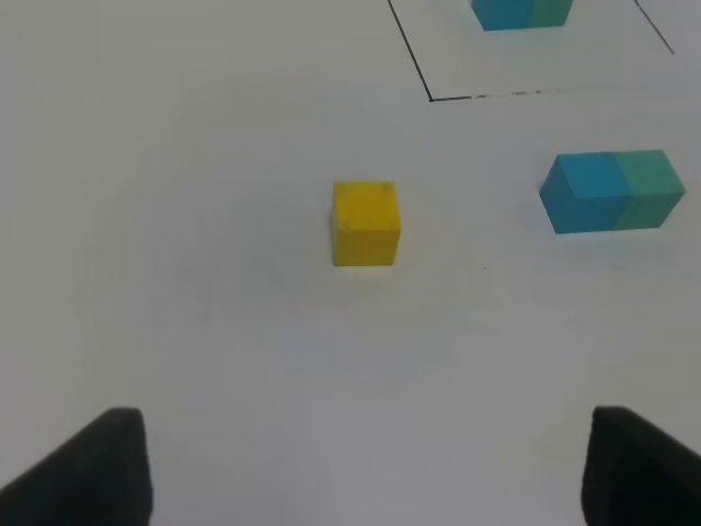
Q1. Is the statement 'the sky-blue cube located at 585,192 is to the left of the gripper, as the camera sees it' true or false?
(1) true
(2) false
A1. (2)

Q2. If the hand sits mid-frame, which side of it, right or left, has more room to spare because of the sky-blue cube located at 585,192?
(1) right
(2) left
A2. (2)

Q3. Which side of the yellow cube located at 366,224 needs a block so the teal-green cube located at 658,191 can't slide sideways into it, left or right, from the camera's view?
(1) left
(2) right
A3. (2)

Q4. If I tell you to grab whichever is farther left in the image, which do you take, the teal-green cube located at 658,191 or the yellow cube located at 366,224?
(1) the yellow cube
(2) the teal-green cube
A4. (1)

